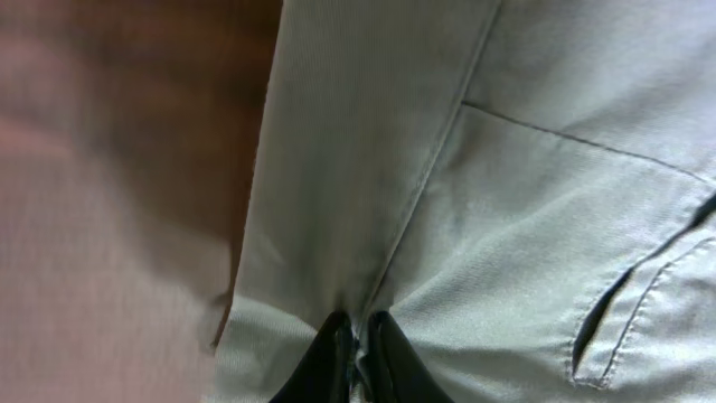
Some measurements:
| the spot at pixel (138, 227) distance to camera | 8cm. |
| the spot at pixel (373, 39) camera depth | 8cm. |
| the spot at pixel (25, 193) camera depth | 8cm. |
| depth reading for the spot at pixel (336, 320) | 9cm. |
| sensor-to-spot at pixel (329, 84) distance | 8cm. |
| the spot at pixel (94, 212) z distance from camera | 8cm. |
